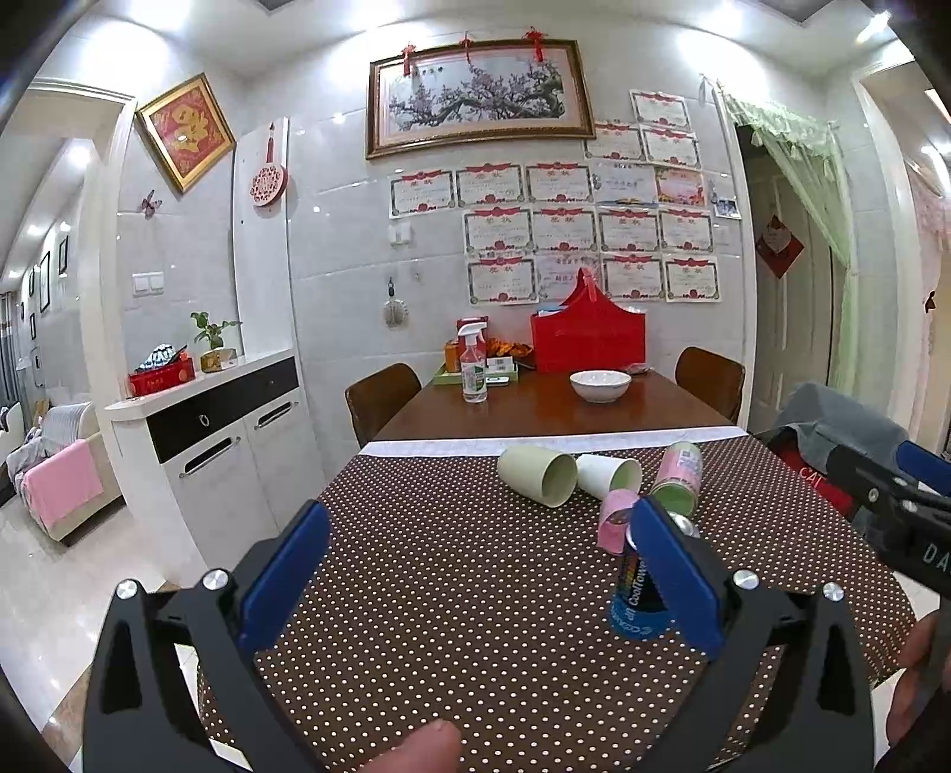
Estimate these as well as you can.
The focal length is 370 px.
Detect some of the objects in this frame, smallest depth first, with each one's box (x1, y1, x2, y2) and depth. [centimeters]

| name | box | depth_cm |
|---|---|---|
| blue black can | [609, 514, 697, 640] | 25.7 |
| pink cup | [597, 489, 639, 555] | 38.1 |
| pink green can | [650, 442, 703, 517] | 40.6 |
| white paper cup | [577, 454, 643, 501] | 48.4 |
| light green cup | [497, 445, 578, 508] | 53.1 |
| white bowl | [570, 370, 631, 404] | 90.2 |
| brown chair | [675, 347, 745, 423] | 101.7 |
| clear spray bottle | [458, 322, 487, 403] | 101.7 |
| brown chair | [345, 363, 421, 448] | 107.0 |
| green potted plant | [190, 312, 241, 373] | 112.1 |
| red gift basket | [531, 268, 646, 372] | 125.1 |

